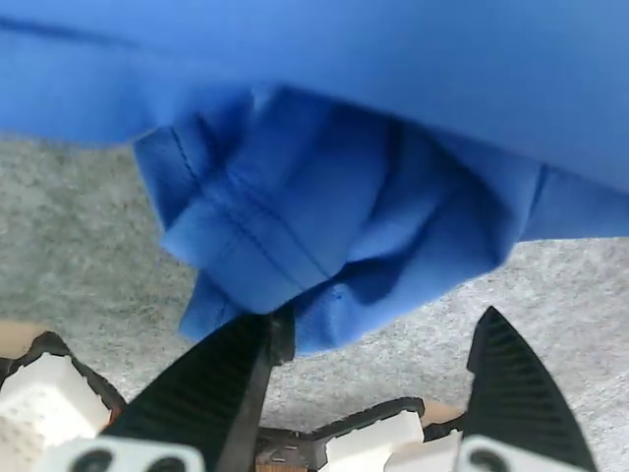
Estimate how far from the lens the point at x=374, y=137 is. Looks like 12.2 centimeters.
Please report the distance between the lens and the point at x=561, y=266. It's roughly 18.0 centimeters from the lens.
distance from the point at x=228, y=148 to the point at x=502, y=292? About 12.9 centimeters apart.
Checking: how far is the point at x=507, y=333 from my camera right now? I'd estimate 10.7 centimeters.
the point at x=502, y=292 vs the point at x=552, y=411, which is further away Farther: the point at x=502, y=292
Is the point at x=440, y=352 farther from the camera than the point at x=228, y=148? yes
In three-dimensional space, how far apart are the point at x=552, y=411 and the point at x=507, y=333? They're about 2.6 centimeters apart.
